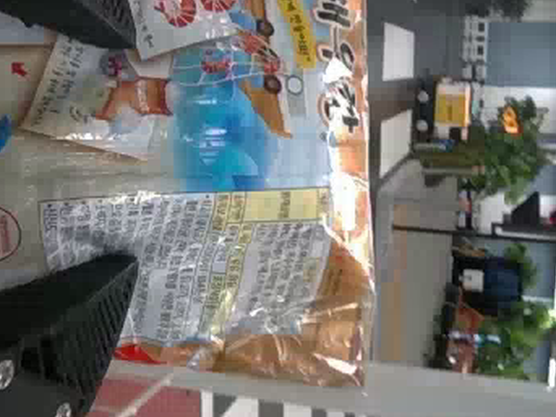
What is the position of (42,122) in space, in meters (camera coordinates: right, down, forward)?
(-0.058, -0.022, 0.167)

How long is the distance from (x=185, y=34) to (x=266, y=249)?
2.48 inches

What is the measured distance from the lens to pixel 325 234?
187 mm

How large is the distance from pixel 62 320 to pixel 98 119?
0.175ft

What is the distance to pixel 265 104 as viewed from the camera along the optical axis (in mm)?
173

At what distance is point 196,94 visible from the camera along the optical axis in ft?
0.56

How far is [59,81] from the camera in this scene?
168mm

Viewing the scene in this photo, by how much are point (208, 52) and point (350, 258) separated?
0.07 metres

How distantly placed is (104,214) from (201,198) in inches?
0.95

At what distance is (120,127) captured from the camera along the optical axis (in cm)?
16.7

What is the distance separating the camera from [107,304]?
0.515 feet

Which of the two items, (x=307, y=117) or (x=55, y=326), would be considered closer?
(x=55, y=326)

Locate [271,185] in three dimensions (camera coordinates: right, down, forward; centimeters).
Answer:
(-0.1, -0.6, 17.5)

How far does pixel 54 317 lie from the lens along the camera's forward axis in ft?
0.46

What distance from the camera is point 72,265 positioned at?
17.0 centimetres

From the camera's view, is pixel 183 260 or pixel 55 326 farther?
pixel 183 260

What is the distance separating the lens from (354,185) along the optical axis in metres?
0.19

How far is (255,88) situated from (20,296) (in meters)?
0.07

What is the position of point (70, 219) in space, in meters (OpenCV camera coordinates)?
(-0.050, 0.002, 0.164)

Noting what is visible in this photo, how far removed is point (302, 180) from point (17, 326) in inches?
3.09
